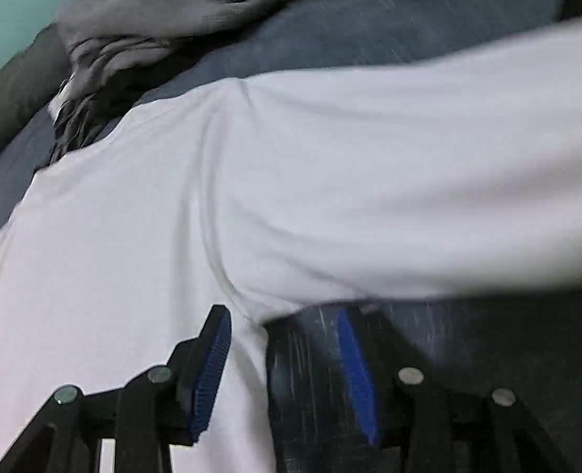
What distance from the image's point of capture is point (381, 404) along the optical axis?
0.208 ft

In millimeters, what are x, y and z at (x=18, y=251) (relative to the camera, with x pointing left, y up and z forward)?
(287, -18, 250)

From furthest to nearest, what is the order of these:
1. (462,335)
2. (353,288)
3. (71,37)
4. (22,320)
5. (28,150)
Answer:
(28,150)
(71,37)
(22,320)
(353,288)
(462,335)

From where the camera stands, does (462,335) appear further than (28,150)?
No

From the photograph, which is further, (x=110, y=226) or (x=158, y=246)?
(x=110, y=226)

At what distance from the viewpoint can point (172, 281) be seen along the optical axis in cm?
15.9

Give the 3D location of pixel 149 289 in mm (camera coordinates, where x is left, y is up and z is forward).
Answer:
(76, -29, 161)

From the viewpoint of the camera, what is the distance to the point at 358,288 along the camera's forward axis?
0.121m

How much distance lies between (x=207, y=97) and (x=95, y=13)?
217mm

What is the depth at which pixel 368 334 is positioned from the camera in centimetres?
8.7

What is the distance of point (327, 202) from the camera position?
128 mm

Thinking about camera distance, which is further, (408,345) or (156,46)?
(156,46)

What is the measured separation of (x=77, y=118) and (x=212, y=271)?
0.316 meters

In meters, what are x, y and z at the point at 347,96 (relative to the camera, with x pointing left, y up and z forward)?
(-0.031, 0.075, 0.160)

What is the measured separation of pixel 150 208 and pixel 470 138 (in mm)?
181

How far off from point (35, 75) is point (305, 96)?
0.716 meters

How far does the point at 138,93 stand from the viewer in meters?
0.308

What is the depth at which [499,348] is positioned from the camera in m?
0.094

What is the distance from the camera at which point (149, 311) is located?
0.154 metres

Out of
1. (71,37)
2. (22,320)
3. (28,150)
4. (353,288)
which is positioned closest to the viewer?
(353,288)

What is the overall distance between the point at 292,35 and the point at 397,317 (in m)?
0.255

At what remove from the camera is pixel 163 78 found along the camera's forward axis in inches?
12.13

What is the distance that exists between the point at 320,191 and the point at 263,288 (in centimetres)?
4.7
